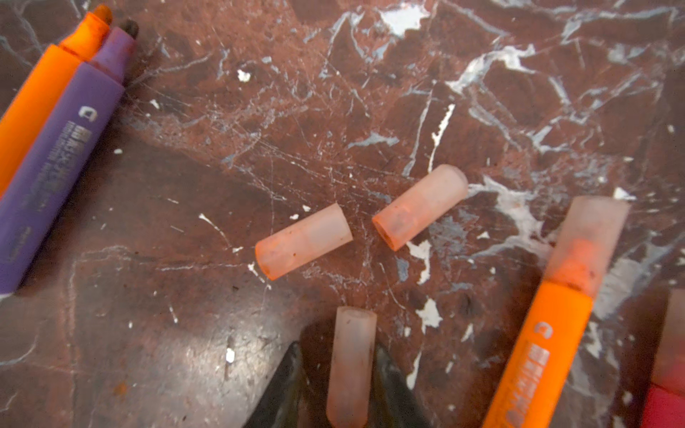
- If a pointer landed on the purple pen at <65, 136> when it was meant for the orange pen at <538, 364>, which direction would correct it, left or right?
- right
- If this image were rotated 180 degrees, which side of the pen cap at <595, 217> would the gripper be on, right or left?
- right
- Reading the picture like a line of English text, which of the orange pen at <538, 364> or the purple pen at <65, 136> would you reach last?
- the orange pen
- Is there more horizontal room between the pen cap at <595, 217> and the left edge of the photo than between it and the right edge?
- yes
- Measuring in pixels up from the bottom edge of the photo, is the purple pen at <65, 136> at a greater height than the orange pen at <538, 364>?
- yes
